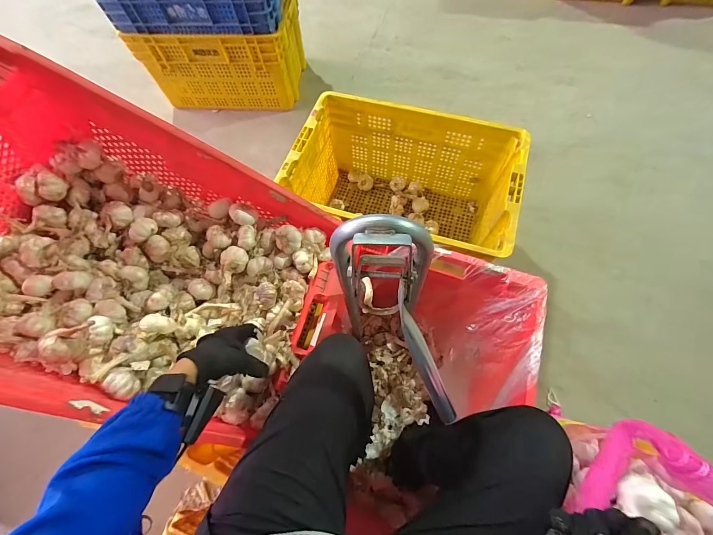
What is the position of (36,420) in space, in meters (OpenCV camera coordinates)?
(-0.860, 0.411, 0.851)

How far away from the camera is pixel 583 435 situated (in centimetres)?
51.3

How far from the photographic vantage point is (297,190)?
2.661 feet

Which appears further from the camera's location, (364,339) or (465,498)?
(364,339)

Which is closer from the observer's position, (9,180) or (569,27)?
(9,180)

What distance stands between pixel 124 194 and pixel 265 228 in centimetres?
26.4

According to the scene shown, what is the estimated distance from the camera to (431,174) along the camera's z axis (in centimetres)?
96.1

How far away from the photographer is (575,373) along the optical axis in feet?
2.714

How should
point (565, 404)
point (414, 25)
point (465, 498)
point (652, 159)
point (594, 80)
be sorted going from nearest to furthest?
point (465, 498) → point (565, 404) → point (652, 159) → point (594, 80) → point (414, 25)

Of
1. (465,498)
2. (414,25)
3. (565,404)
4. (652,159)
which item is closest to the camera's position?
(465,498)

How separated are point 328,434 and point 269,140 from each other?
1023 mm

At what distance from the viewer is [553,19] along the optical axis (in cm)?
110.2

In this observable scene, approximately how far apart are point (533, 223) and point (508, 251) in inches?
17.83

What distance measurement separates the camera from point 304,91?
3.967 ft

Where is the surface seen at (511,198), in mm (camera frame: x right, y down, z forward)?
(346, -154, 708)

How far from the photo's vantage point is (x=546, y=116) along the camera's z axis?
1042 mm

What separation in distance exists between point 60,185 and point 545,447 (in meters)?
0.842

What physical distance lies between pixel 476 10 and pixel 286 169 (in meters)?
1.005

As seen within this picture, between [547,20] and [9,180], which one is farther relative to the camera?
[547,20]

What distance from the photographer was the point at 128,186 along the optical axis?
59.1cm

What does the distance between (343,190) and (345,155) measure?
0.362 ft

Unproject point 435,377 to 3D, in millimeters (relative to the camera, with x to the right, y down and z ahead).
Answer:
(106, 148, 425)

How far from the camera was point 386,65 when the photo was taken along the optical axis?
3.816 feet
